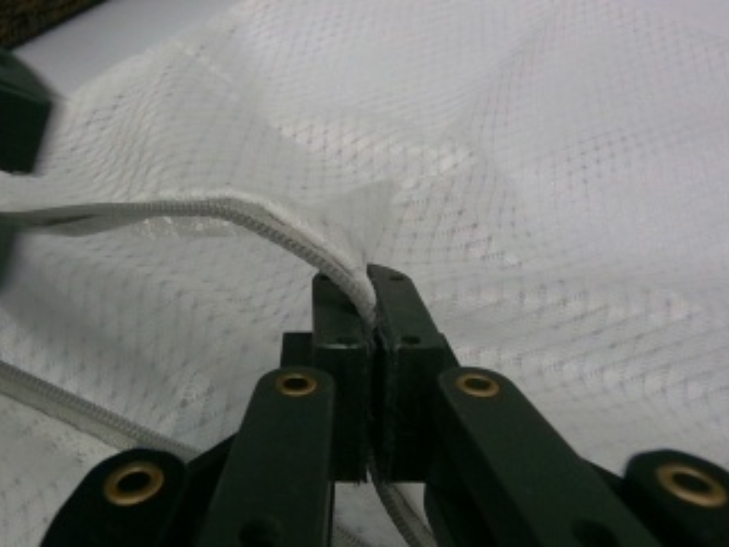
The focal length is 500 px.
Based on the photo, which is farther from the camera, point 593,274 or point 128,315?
point 593,274

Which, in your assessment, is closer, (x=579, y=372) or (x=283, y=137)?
(x=579, y=372)

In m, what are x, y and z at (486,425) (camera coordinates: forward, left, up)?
(0.064, -0.015, -0.019)

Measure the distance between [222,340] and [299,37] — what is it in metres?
0.169

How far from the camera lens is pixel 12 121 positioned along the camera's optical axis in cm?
8.4

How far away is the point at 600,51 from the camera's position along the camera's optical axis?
0.833 feet

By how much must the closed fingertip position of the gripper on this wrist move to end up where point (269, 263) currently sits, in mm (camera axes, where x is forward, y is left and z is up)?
(45, 28, 12)

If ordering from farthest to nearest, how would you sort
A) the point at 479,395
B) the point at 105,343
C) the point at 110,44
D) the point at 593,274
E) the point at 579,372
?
1. the point at 110,44
2. the point at 593,274
3. the point at 579,372
4. the point at 105,343
5. the point at 479,395

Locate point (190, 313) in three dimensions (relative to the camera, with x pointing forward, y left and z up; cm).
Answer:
(13.2, 4.8, -1.1)

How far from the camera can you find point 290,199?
177 millimetres

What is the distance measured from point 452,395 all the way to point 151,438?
2.97 inches

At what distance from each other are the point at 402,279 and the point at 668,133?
0.181 meters

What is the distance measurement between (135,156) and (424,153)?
11.3 centimetres

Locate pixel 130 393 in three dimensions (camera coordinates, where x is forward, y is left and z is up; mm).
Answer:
(118, 58, -30)

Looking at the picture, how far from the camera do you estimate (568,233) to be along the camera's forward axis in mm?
186

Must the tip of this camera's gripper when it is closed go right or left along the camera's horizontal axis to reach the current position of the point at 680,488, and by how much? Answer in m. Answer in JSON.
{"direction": "right", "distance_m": 0.037}

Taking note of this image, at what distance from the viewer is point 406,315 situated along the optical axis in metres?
0.088

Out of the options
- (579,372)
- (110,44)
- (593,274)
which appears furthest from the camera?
(110,44)

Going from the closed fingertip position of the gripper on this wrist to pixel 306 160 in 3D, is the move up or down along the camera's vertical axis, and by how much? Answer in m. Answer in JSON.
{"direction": "up", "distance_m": 0.052}

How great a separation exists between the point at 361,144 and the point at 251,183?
0.048m

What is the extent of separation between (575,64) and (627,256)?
0.113m

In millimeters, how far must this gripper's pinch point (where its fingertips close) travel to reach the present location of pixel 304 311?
35

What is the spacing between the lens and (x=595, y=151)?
21.3 cm

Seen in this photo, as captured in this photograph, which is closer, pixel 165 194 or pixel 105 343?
pixel 105 343

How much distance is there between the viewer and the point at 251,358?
0.421 feet

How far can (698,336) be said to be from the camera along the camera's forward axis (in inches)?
6.61

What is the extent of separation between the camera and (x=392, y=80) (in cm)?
22.5
